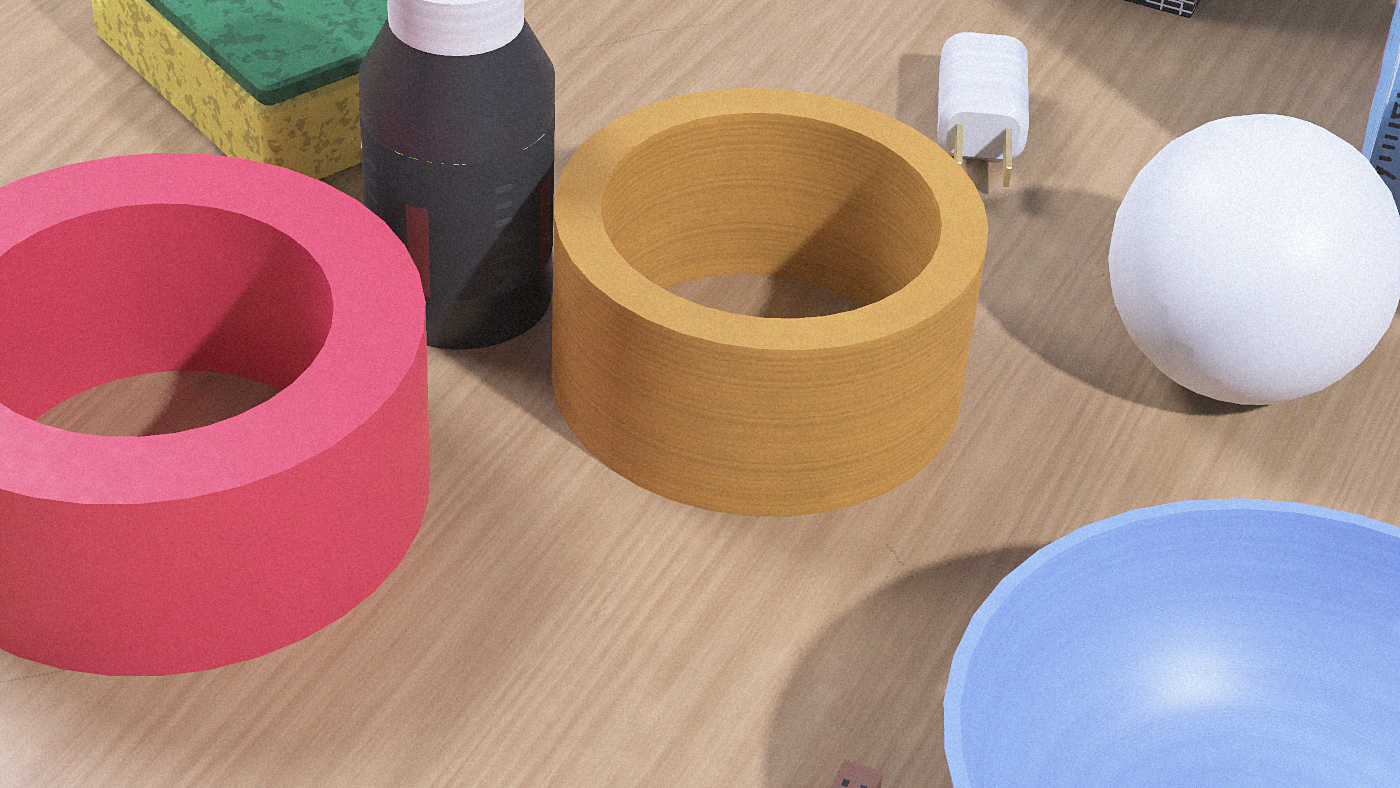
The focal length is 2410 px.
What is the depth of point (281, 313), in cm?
53.8
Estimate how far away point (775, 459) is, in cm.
52.1
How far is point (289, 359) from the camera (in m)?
0.55
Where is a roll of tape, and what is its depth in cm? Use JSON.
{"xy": [752, 378], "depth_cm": 50.6}
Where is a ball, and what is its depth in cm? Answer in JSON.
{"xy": [1256, 259], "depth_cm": 52.4}
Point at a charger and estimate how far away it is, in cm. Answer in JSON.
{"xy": [983, 98], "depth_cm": 62.7}
